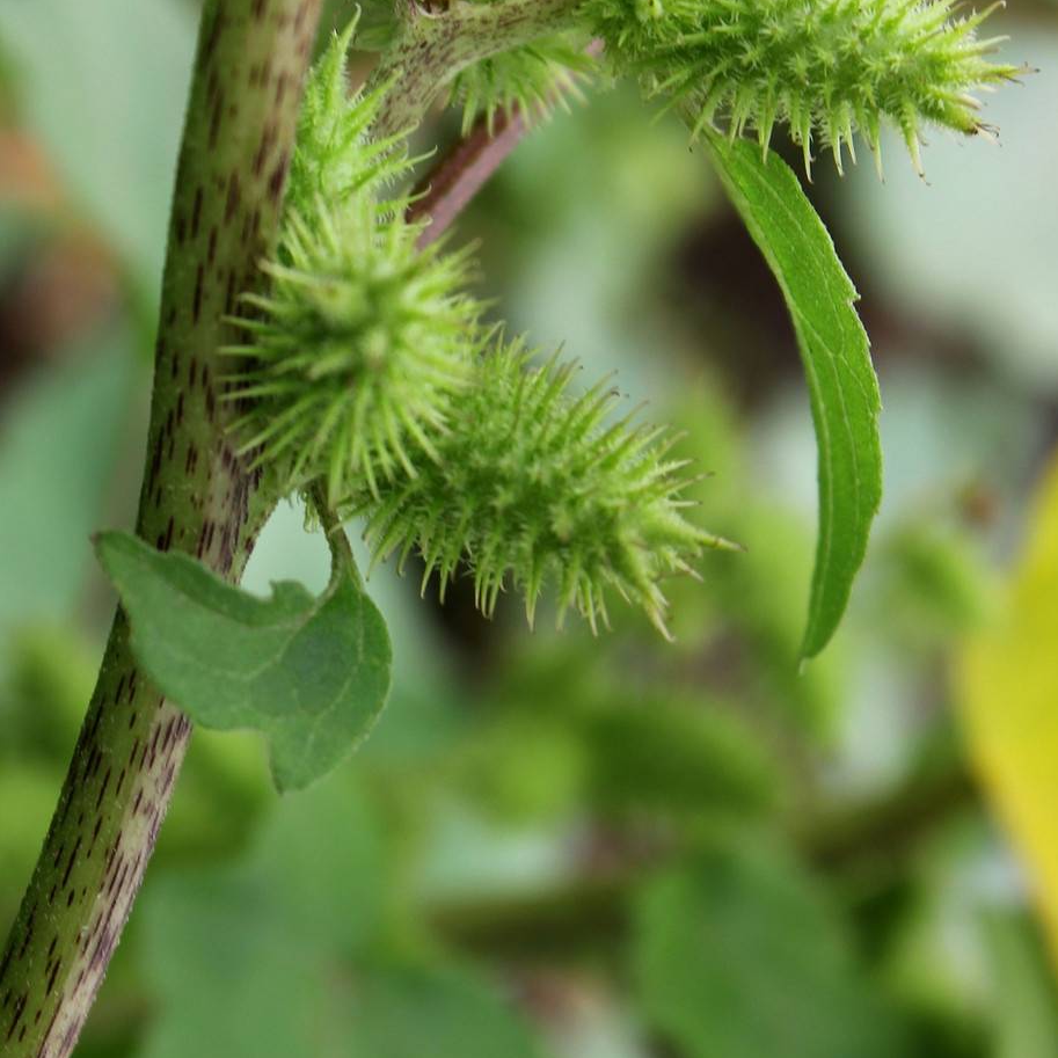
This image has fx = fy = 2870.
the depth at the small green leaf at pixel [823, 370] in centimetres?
13.7
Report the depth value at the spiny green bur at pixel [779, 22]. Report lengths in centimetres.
12.7
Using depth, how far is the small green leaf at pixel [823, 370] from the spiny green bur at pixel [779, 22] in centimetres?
1.9
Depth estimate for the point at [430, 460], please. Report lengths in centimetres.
13.0
